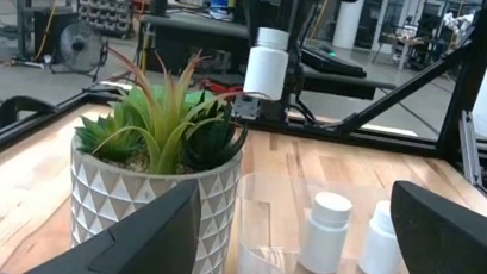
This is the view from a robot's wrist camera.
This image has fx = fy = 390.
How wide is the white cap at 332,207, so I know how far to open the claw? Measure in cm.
3.5 cm
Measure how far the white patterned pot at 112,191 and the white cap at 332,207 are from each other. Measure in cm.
20.2 cm
